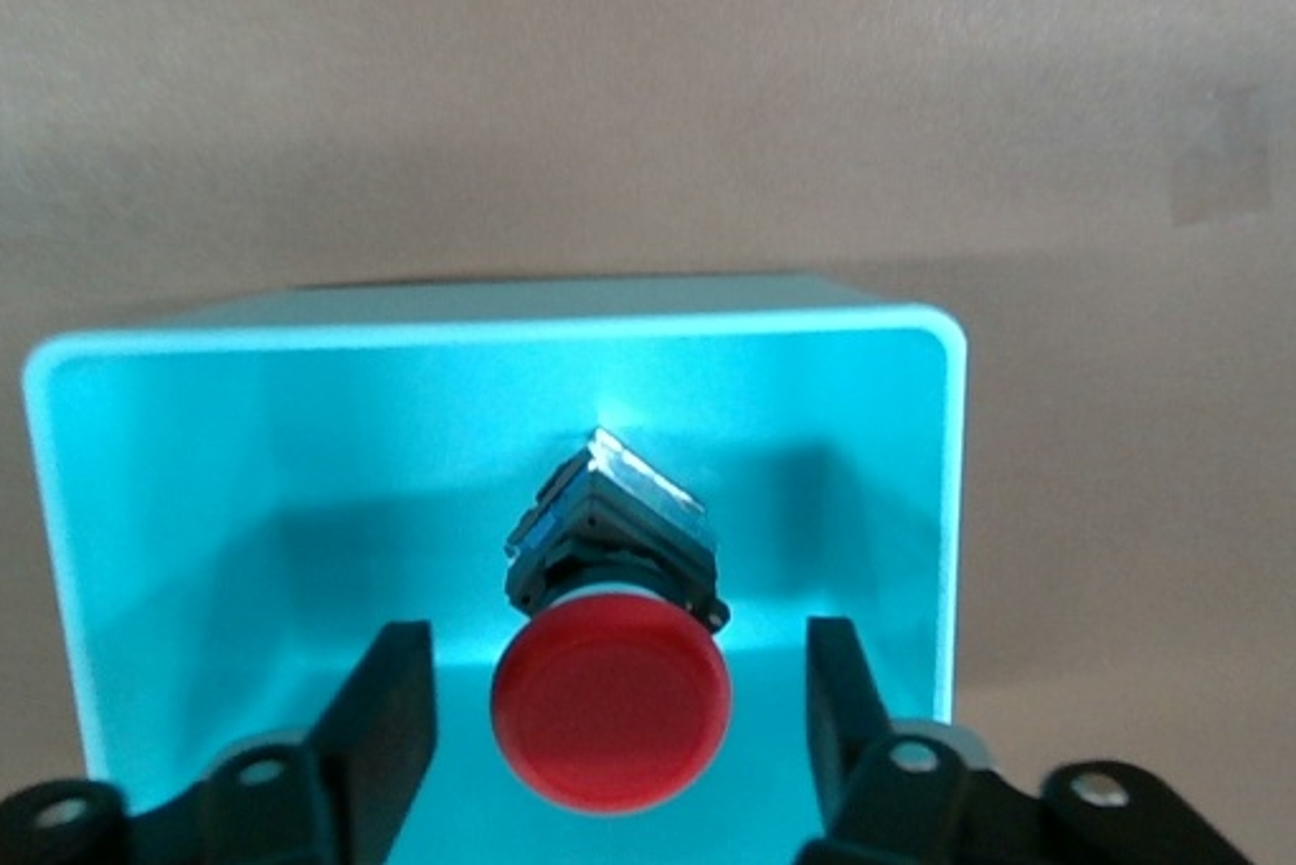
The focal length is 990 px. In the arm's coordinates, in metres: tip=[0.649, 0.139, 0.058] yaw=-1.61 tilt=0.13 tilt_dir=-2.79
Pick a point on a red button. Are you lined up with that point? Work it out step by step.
Red button: pixel (609, 703)
Where the gripper would land: (620, 666)
Offset right in the picture ≈ -0.002 m
Offset up in the picture ≈ 0.005 m (as if seen from straight overhead; perspective puts the point's pixel below the landing spot)
Picture right, in the arm's axes = (cos(yaw), sin(yaw)) = (cos(-1.61), sin(-1.61)) = (-0.039, -0.999)
Picture up, in the arm's axes = (-sin(yaw), cos(yaw)) = (0.999, -0.039)
Move = offset right × picture right + offset up × picture up = -0.002 × (-0.039, -0.999) + 0.005 × (0.999, -0.039) = (0.005, 0.002) m
Goal = tip + move = (0.649, 0.139) + (0.005, 0.002) = (0.654, 0.141) m
Distance to move = √(0.005² + 0.002²) = 0.005 m
Lined up (within 0.02 m)? 0.005 < 0.02, so yes
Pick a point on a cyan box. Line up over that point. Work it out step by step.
Cyan box: pixel (500, 331)
Where the gripper would land: (620, 666)
Offset right in the picture ≈ -0.016 m
Offset up in the picture ≈ 0.059 m
Picture right, in the arm's axes = (cos(yaw), sin(yaw)) = (cos(-1.61), sin(-1.61)) = (-0.039, -0.999)
Picture up, in the arm's axes = (-sin(yaw), cos(yaw)) = (0.999, -0.039)
Move = offset right × picture right + offset up × picture up = -0.016 × (-0.039, -0.999) + 0.059 × (0.999, -0.039) = (0.060, 0.014) m
Goal = tip + move = (0.649, 0.139) + (0.060, 0.014) = (0.709, 0.153) m
Distance to move = √(0.060² + 0.014²) = 0.062 m
Lined up already (within 0.02 m)? 0.062 ≥ 0.02, so no
